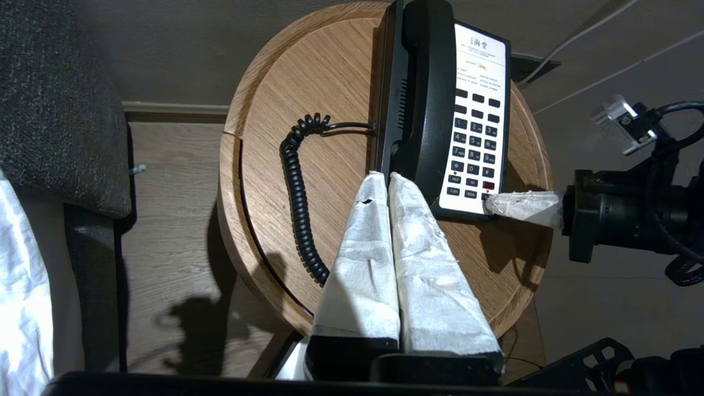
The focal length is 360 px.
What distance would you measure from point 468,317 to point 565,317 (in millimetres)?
1218

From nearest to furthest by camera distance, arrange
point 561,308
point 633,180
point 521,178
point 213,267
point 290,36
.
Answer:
1. point 633,180
2. point 290,36
3. point 521,178
4. point 213,267
5. point 561,308

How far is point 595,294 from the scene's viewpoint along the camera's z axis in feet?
3.24

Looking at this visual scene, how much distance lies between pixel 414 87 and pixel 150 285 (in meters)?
0.77

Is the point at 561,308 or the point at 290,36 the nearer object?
the point at 290,36

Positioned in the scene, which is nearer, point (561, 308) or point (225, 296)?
point (225, 296)

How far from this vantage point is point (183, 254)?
85.4 centimetres

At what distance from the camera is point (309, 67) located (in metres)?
0.38

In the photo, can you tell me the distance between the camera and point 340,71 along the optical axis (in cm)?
39.0

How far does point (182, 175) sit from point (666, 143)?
2.894 feet

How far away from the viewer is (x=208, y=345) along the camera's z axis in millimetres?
860

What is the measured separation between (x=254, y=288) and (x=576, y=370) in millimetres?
560

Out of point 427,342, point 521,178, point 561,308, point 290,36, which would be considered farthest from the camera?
point 561,308

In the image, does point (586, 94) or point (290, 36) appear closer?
point (290, 36)

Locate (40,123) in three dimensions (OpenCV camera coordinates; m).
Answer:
(-0.290, -0.071, 0.329)

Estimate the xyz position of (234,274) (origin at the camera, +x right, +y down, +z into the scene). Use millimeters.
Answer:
(-302, 185, 896)

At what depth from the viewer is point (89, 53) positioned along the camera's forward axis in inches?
19.87

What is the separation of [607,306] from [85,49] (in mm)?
1256

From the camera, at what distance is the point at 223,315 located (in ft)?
2.88

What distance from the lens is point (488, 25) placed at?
2.090 ft

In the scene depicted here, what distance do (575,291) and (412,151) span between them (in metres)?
0.97

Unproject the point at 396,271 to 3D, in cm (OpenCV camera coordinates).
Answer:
(1.0, 1.7, 8.4)

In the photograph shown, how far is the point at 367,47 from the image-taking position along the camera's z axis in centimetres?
40.6
